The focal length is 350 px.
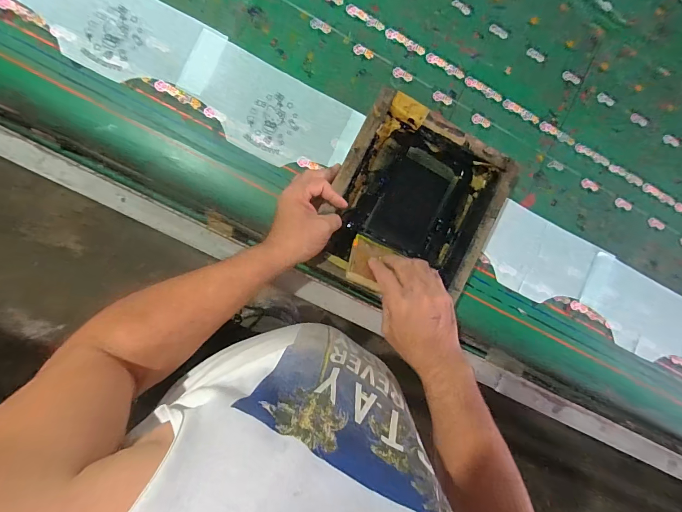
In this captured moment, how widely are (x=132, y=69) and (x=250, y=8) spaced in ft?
0.666

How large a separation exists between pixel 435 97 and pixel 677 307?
1.929 feet

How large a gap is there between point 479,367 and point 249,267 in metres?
0.428

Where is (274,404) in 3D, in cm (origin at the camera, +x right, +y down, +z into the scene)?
(-5.7, 12.7, 30.1)

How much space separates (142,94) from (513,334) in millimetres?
702

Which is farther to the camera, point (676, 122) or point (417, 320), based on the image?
point (676, 122)

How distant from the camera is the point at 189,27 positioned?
0.522 m

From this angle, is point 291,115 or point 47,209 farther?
point 47,209

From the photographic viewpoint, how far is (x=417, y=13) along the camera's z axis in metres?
0.585

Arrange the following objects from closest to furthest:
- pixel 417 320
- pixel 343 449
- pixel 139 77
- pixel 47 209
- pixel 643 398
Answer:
pixel 343 449, pixel 417 320, pixel 139 77, pixel 643 398, pixel 47 209

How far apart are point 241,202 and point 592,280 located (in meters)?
0.615

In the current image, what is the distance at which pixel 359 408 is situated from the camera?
1.141 feet

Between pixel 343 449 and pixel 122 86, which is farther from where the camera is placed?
pixel 122 86

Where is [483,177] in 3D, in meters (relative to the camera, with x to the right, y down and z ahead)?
(0.236, -0.130, 0.583)

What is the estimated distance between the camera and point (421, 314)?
1.400 feet

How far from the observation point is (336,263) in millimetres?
501

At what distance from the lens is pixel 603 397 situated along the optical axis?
0.664 m

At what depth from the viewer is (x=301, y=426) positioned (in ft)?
0.928

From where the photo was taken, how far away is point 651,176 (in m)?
0.676

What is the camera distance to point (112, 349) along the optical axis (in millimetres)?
342

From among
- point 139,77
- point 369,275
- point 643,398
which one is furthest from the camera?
point 643,398

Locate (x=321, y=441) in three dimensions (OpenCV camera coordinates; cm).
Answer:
(-1.5, 15.0, 28.6)

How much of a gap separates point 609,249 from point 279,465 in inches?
26.73
